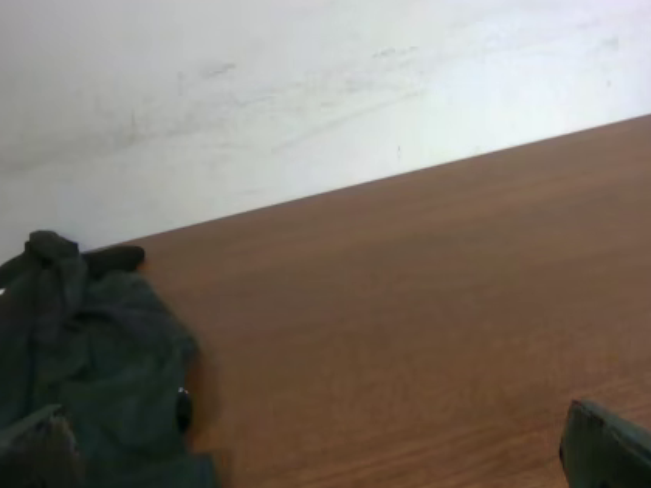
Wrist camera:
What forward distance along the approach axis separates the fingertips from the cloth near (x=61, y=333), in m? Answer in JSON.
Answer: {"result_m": 0.283}
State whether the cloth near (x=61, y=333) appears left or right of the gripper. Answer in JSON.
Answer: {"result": "left"}
